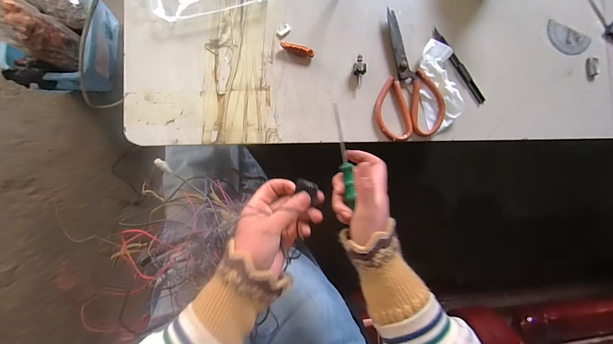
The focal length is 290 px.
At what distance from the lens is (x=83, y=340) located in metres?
0.761

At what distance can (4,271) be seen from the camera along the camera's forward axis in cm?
79.7

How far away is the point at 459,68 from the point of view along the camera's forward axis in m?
0.452

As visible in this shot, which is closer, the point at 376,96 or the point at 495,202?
the point at 376,96

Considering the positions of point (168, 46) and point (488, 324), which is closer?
point (168, 46)

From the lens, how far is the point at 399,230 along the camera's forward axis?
106.5cm

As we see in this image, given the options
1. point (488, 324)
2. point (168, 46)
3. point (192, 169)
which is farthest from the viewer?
point (488, 324)

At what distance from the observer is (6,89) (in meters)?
0.807

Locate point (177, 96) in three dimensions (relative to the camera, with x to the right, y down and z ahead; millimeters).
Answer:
(-191, -112, 424)

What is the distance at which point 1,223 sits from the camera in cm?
81.2

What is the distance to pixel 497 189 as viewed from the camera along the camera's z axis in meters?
0.840

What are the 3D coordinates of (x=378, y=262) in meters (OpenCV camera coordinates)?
(0.076, 0.096, 0.303)

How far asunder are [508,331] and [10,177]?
4.332ft

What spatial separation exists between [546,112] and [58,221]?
1160mm

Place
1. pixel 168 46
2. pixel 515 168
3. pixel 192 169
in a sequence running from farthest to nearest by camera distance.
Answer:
1. pixel 515 168
2. pixel 192 169
3. pixel 168 46

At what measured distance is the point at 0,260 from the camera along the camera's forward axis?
0.809 metres

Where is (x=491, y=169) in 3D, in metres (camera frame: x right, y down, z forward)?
(0.550, -0.006, 0.854)

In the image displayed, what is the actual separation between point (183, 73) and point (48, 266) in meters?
0.764

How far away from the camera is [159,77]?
423 mm

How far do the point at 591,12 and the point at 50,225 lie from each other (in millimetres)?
1297

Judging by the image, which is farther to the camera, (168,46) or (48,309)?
(48,309)

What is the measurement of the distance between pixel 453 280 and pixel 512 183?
1.159ft

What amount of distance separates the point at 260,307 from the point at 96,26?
785mm
